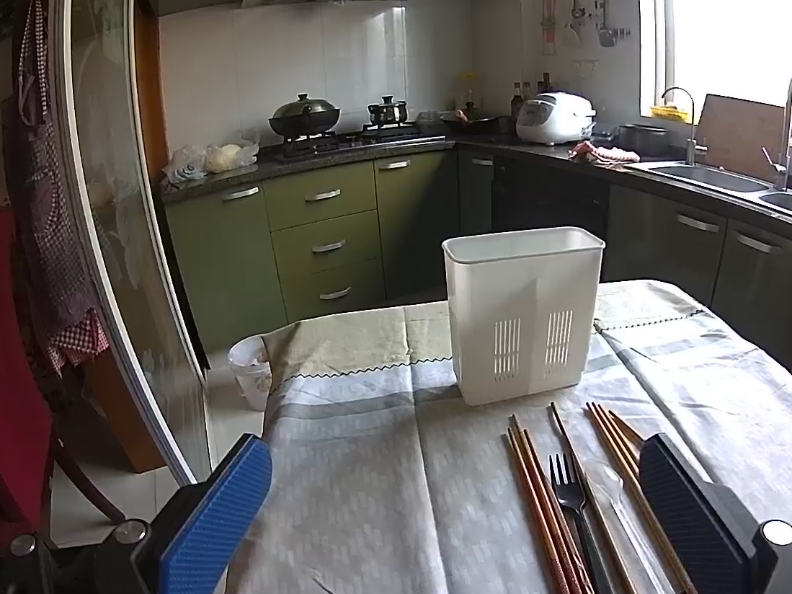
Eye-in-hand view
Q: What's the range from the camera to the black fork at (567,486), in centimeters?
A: 33.4 centimeters
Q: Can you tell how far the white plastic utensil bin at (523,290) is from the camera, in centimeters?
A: 38.2 centimeters
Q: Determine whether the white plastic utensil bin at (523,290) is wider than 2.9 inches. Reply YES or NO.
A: YES
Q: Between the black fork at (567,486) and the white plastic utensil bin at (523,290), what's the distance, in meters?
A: 0.170 meters
